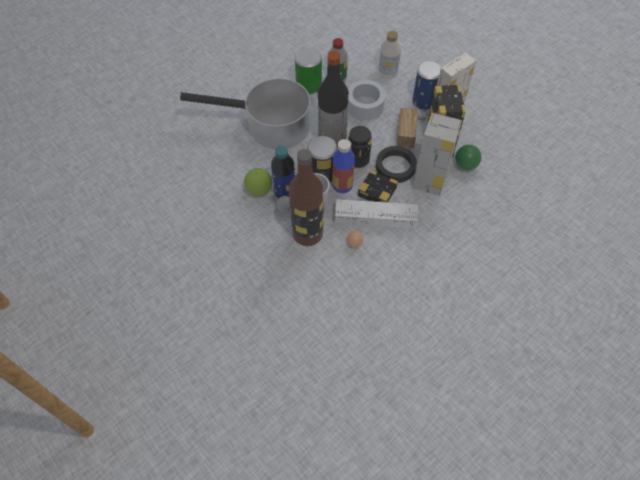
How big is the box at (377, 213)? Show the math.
True size ≈ 19.8 cm
Opposite edges: (335, 211), (417, 216)
Size in pixels = √((417 - 335)² + (216 - 211)²) = 82 px
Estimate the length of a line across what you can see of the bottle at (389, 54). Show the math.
True size ≈ 13.7 cm
Opposite edges: (387, 78), (392, 31)
Size in pixels = √((392 - 387)² + (78 - 31)²) = 47 px
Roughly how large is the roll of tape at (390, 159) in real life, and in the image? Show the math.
True size ≈ 10.4 cm
Opposite edges: (378, 154), (414, 171)
Size in pixels = √((414 - 378)² + (171 - 154)²) = 40 px
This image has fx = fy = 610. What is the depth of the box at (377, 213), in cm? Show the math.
Distance from the camera = focal length · true size / size in pixels = 610 · 19.8 / 82 = 147.3 cm
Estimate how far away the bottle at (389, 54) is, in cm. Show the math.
Distance from the camera = focal length · true size / size in pixels = 610 · 13.7 / 47 = 177.8 cm
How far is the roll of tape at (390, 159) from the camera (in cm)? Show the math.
Distance from the camera = focal length · true size / size in pixels = 610 · 10.4 / 40 = 158.6 cm
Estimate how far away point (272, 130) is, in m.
1.57
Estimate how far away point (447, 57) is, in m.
1.81
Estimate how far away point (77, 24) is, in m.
1.90
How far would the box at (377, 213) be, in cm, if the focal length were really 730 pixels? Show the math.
Distance from the camera = focal length · true size / size in pixels = 730 · 19.8 / 82 = 176.3 cm
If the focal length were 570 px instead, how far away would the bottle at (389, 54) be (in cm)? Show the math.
Distance from the camera = focal length · true size / size in pixels = 570 · 13.7 / 47 = 166.1 cm
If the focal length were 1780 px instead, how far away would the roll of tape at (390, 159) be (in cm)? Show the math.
Distance from the camera = focal length · true size / size in pixels = 1780 · 10.4 / 40 = 462.8 cm
